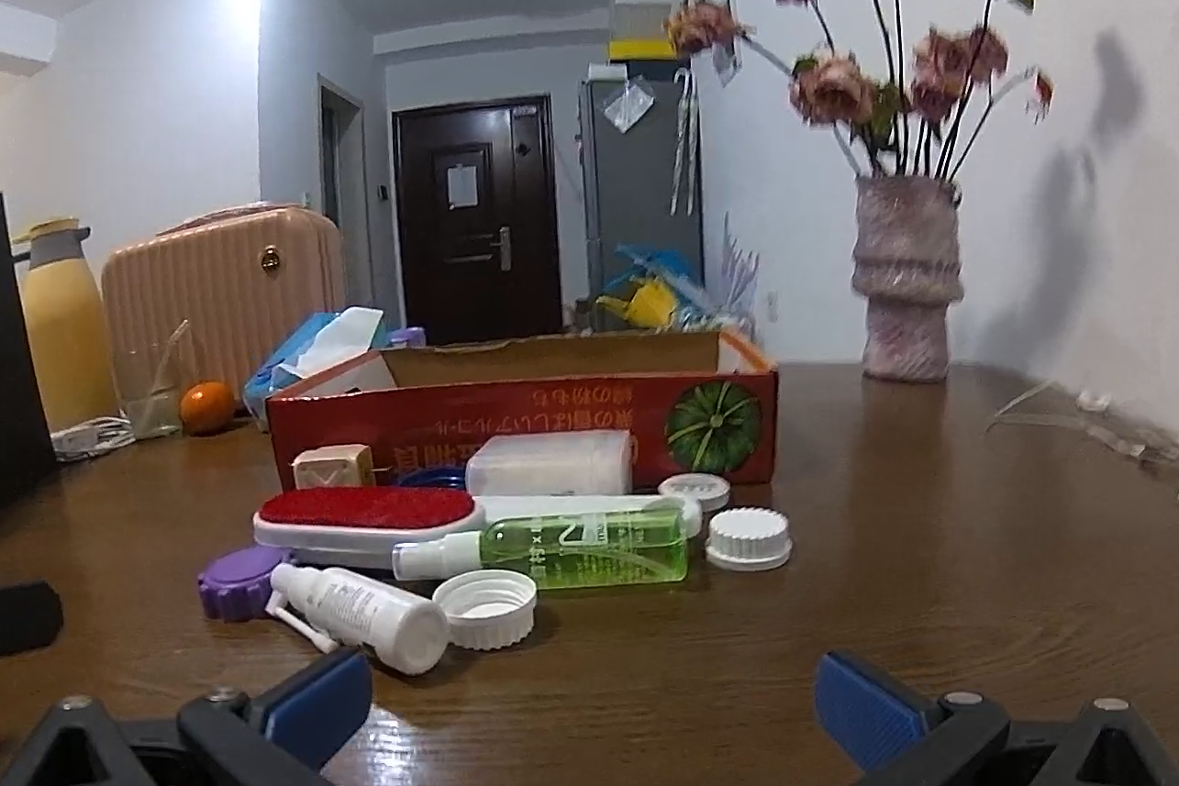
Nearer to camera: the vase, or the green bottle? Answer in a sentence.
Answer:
From the camera's viewpoint, the closer of the vase and the green bottle is the green bottle.
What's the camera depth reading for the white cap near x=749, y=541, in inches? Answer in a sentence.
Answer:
The depth of the white cap near x=749, y=541 is 11.7 inches.
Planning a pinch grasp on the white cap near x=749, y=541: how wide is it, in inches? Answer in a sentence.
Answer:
A gripper closing on the white cap near x=749, y=541 needs an opening of about 1.5 inches.
